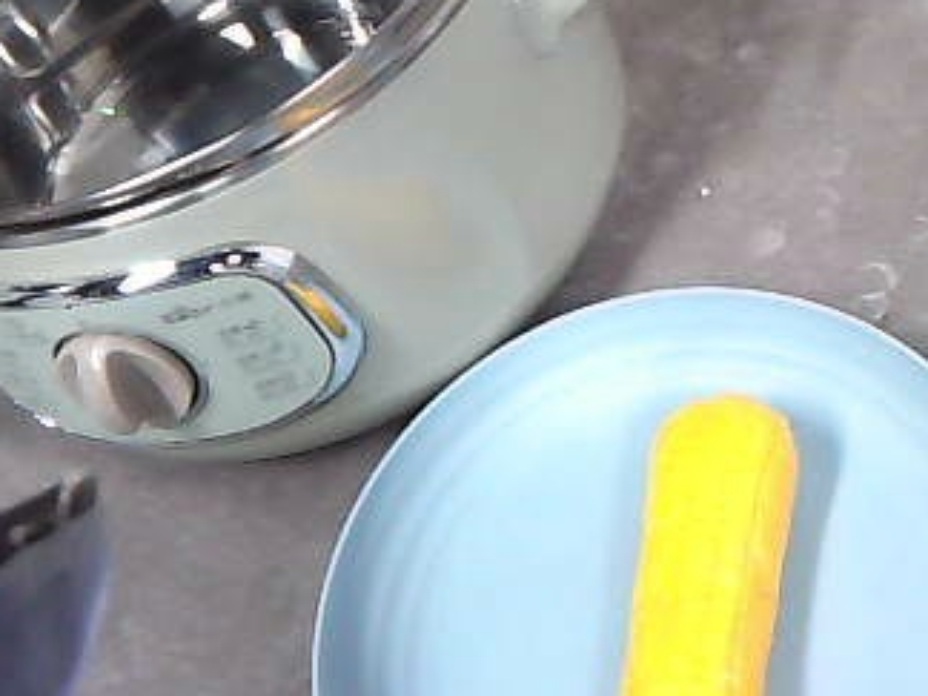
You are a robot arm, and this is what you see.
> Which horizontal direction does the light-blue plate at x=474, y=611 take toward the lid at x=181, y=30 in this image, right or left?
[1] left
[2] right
[1]
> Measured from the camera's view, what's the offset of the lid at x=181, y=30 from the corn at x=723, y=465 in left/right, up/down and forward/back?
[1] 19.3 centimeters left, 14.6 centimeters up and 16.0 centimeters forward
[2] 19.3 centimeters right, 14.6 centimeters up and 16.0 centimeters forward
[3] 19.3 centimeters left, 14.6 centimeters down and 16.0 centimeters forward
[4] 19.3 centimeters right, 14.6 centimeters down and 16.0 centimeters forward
[1]
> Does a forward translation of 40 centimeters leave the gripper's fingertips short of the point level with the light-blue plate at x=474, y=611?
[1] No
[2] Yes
[1]
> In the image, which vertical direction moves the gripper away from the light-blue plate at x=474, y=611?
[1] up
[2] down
[1]
